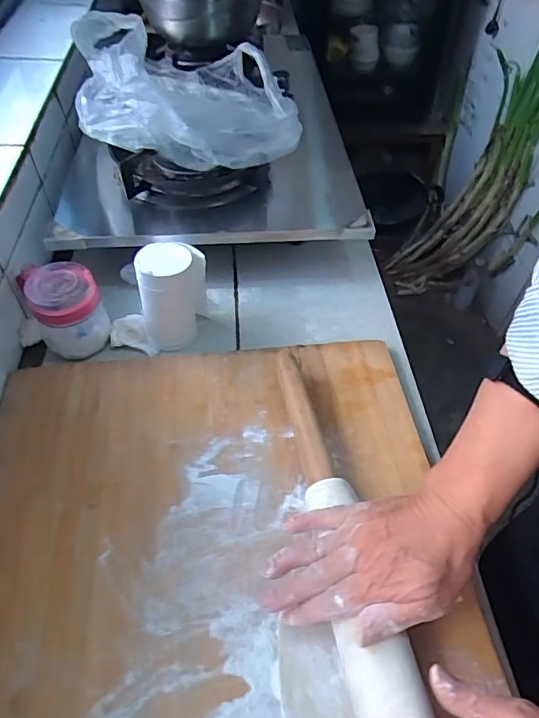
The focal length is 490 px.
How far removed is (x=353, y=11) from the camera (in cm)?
169.5

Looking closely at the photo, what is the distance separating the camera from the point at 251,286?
2.393ft

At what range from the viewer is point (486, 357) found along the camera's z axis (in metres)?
1.647

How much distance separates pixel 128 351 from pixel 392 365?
33.7cm

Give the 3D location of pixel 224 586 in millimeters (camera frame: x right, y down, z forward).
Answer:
(-41, 206, 450)

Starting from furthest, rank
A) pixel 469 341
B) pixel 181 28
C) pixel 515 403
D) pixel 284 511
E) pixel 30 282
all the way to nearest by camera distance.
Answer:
pixel 469 341, pixel 181 28, pixel 30 282, pixel 284 511, pixel 515 403

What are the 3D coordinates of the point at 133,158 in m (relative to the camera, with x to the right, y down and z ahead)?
(-0.179, -0.263, 0.652)

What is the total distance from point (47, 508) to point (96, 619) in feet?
0.395

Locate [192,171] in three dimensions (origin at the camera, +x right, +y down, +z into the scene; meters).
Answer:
(-0.106, -0.259, 0.683)

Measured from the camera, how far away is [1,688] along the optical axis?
0.401m

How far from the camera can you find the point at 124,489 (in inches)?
19.88

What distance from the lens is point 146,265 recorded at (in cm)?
55.7

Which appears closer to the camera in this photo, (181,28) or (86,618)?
(86,618)

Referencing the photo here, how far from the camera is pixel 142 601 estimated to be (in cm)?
44.0

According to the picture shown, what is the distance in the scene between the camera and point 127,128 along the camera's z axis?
0.664 m

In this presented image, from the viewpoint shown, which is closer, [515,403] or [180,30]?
[515,403]

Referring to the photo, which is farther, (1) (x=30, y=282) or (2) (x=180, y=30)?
(2) (x=180, y=30)

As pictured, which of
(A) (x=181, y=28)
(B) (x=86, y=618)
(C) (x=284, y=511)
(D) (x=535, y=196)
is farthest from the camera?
(D) (x=535, y=196)

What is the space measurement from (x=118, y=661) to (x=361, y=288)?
0.542 metres

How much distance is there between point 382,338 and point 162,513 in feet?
1.189

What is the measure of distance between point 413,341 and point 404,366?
1.118m

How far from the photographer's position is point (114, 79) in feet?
1.957
